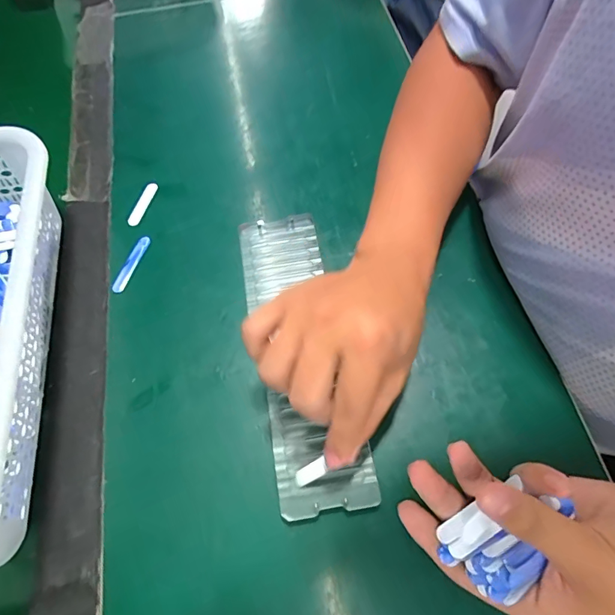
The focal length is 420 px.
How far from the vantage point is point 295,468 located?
0.29 meters

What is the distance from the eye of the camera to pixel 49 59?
1007mm

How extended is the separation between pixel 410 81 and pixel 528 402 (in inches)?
10.77

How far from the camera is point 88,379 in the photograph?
0.34 metres

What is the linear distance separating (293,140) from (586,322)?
1.070 feet

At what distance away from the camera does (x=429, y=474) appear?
0.25 m

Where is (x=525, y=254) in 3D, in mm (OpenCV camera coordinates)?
(160, -39, 308)

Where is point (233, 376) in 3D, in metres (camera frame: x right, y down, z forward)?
(-0.059, 0.055, 0.336)

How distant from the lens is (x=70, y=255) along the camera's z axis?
1.287ft

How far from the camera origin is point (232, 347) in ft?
1.13

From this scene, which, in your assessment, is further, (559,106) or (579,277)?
(579,277)

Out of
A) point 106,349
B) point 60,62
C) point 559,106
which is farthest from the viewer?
point 60,62

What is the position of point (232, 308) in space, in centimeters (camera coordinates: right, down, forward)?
(-6.3, 0.1, 35.7)

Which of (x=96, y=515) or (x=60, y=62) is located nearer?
(x=96, y=515)

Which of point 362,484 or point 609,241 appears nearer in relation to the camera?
point 609,241

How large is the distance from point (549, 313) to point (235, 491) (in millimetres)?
261

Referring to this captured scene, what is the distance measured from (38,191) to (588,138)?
0.37m

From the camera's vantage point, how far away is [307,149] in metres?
0.44

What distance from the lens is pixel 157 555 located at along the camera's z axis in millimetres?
283

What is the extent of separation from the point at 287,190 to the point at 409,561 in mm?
326

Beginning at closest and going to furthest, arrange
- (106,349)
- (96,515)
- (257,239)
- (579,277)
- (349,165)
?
(579,277), (96,515), (106,349), (257,239), (349,165)

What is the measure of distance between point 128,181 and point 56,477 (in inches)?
10.97

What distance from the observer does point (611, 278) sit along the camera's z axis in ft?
0.80
